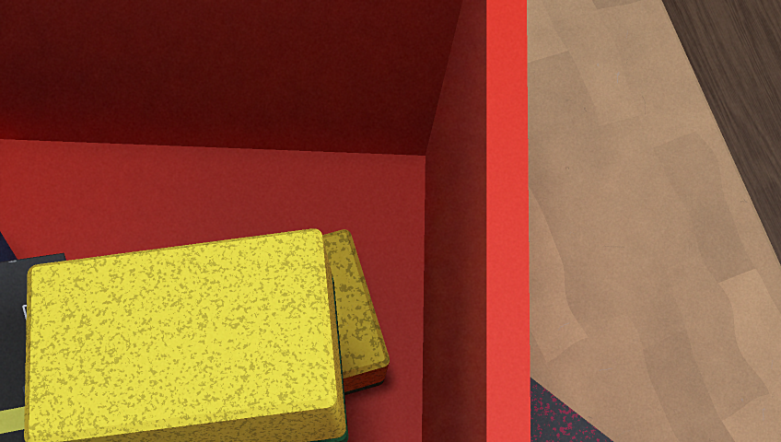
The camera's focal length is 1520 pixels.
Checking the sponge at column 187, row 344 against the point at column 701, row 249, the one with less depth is the sponge at column 187, row 344.
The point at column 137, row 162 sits 641 millimeters from the camera.
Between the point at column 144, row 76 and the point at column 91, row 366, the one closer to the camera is the point at column 91, row 366.
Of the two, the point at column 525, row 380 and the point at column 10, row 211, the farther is the point at column 10, row 211.
